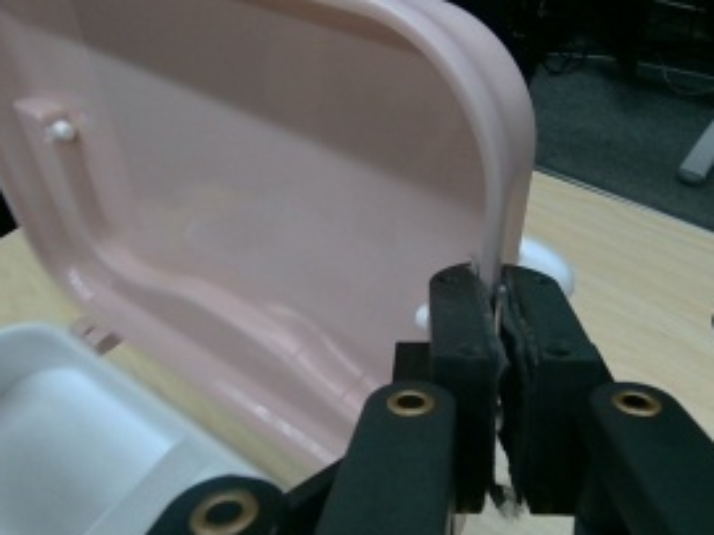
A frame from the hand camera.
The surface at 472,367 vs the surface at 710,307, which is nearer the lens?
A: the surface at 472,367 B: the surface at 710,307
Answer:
A
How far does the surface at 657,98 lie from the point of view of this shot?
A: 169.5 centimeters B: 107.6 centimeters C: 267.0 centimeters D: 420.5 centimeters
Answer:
A
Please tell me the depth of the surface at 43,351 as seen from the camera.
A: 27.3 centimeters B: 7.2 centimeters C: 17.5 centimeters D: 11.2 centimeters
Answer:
A
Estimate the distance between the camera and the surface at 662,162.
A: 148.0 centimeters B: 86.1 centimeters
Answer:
A
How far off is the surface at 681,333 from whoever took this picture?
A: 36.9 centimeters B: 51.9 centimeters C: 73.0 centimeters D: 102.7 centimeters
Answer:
A
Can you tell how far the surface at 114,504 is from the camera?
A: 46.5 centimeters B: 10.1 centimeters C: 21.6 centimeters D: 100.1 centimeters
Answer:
C
